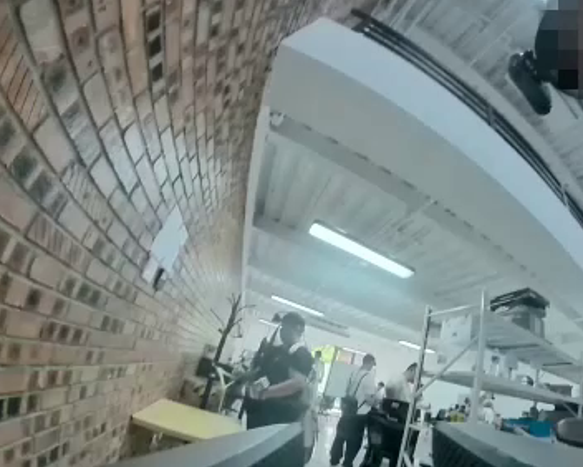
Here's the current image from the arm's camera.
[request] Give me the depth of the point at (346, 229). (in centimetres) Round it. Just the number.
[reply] 281
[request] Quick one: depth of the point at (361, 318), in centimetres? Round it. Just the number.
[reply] 391
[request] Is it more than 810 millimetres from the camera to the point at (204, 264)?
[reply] yes
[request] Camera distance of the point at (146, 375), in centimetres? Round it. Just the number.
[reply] 121
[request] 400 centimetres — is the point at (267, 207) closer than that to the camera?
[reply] yes
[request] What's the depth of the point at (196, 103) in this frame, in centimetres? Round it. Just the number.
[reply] 86
